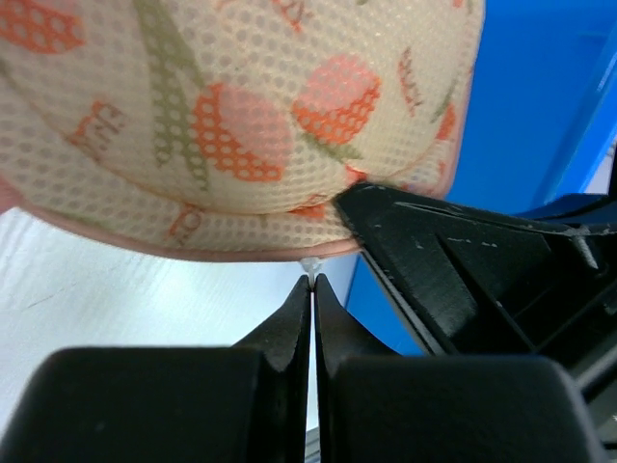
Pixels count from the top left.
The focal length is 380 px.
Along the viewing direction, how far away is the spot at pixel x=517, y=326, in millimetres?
126 millimetres
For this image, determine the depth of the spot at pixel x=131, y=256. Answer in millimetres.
179 millimetres
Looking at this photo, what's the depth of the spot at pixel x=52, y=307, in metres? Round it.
0.16 metres
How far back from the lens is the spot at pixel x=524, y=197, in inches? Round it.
9 inches
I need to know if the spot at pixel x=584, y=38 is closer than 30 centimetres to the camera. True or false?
true
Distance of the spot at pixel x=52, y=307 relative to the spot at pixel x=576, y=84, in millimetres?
284 millimetres
